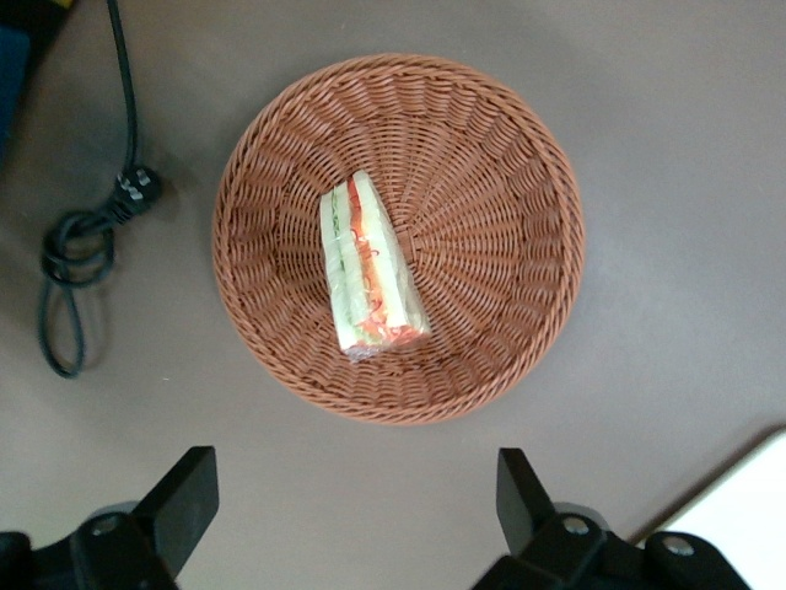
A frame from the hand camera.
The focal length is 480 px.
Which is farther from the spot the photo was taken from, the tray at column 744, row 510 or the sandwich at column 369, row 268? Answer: The tray.
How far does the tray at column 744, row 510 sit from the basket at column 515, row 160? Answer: 41.1cm.
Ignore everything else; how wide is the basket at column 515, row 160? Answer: 28.8cm.
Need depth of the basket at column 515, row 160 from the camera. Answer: 37.6cm.
